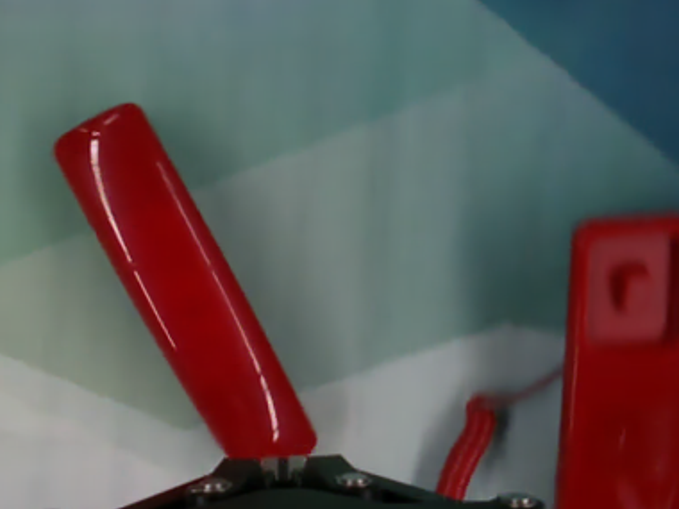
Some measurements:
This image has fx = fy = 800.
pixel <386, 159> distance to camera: 0.412 m
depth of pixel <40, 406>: 0.407 m
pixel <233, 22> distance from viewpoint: 0.397 m
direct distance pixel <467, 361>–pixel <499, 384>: 0.021 m
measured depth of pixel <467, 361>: 0.428 m
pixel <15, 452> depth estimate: 0.408 m
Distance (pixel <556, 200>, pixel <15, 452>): 0.308 m
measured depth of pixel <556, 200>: 0.424 m
